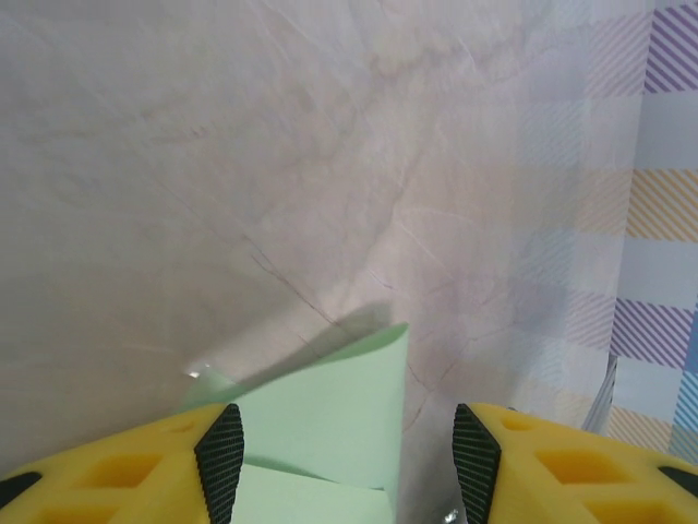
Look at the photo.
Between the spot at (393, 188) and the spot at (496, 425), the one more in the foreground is the spot at (496, 425).
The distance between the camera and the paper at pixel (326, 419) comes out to 4.9 inches.
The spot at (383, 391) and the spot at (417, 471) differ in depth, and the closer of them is the spot at (383, 391).
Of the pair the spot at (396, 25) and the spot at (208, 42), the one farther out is the spot at (396, 25).
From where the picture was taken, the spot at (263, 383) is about 4.2 inches away.
